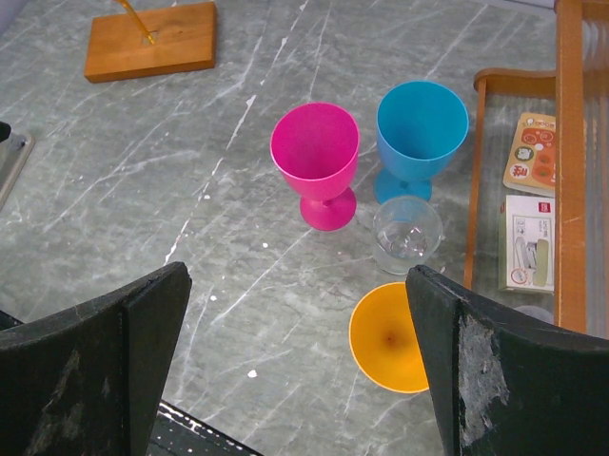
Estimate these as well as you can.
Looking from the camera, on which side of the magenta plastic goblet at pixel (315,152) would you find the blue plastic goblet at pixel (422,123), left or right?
right
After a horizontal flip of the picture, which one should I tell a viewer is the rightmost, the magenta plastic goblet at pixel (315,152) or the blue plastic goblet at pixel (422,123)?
the magenta plastic goblet
